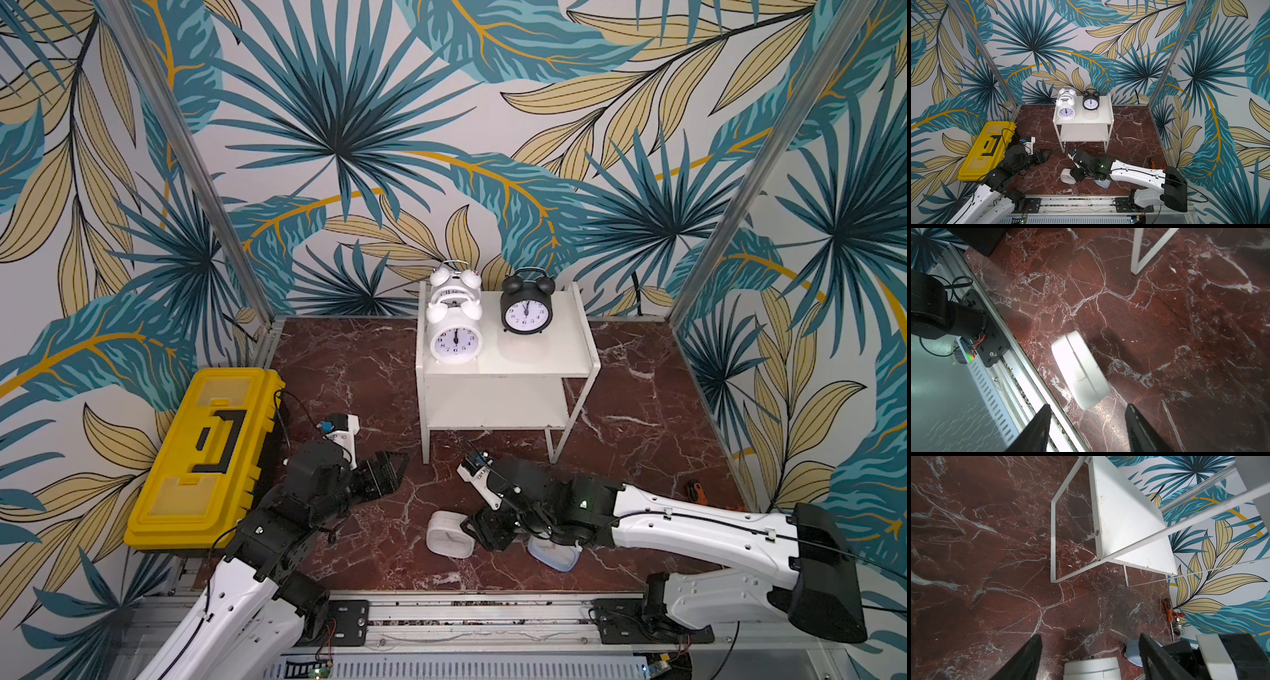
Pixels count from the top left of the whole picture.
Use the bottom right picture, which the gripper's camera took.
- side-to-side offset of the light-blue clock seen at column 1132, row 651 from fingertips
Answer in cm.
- right: 11.3 cm
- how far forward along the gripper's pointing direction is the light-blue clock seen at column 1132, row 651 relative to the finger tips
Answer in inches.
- 5.6 in
